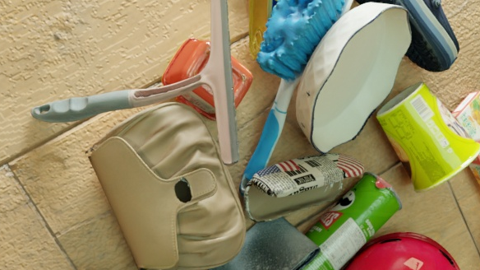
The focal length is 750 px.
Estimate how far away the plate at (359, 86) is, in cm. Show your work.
Opposite edges: (401, 6), (310, 143)
Physical size: about 20.7 cm
Size in the image = sqrt((401 - 310)^2 + (143 - 6)^2) = 164 px
Depth = focal length * physical size / size in the image = 750 * 20.7 / 164 = 94.7 cm
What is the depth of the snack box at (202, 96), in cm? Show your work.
Opposite edges: (171, 59), (241, 100)
Physical size: about 9.8 cm
Size in the image = sqrt((241 - 171)^2 + (100 - 59)^2) = 81 px
Depth = focal length * physical size / size in the image = 750 * 9.8 / 81 = 90.7 cm
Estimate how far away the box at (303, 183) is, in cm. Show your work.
Opposite edges: (243, 201), (363, 166)
Physical size: about 16.0 cm
Size in the image = sqrt((363 - 243)^2 + (201 - 166)^2) = 125 px
Depth = focal length * physical size / size in the image = 750 * 16.0 / 125 = 96.0 cm
